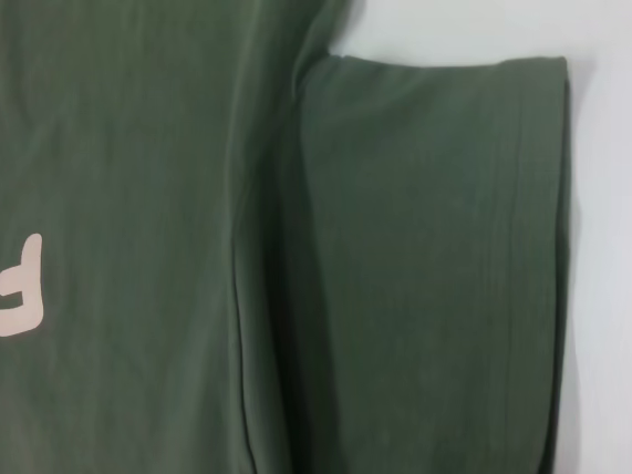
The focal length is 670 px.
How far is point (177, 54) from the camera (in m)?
0.311
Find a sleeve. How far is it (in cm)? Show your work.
Position in the image: (423, 255)
Edge pixels: (282, 293), (563, 296)
Size in the image = √((563 - 282)² + (296 - 293)²) = 281 px
Real size ≈ 9.8 cm
Depth = focal length · real size / size in the image = 670 · 9.8 / 281 = 23.4 cm
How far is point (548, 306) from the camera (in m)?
0.208
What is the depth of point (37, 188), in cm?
34.2
